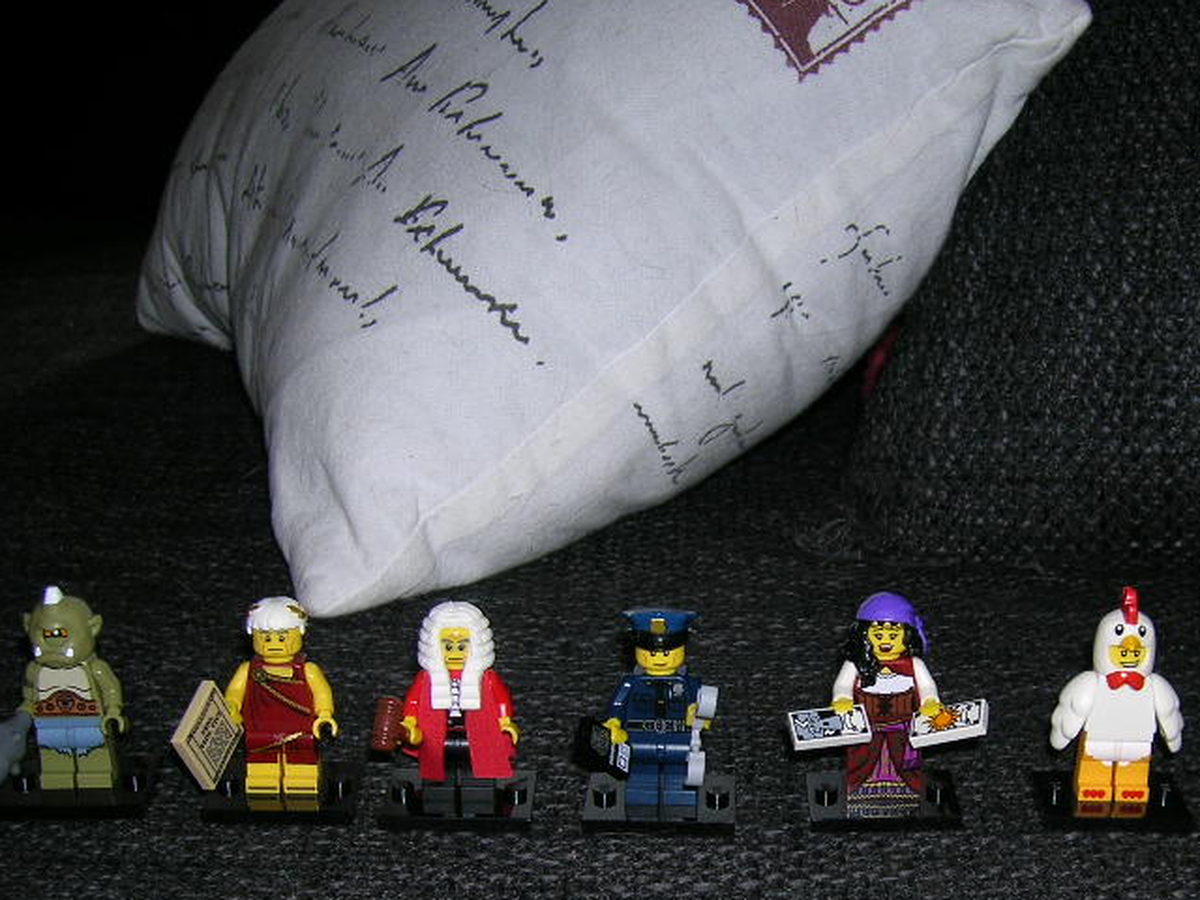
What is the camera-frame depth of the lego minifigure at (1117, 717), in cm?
40.3
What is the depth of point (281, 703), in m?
0.384
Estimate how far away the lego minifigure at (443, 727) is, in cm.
39.5
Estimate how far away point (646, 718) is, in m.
0.382
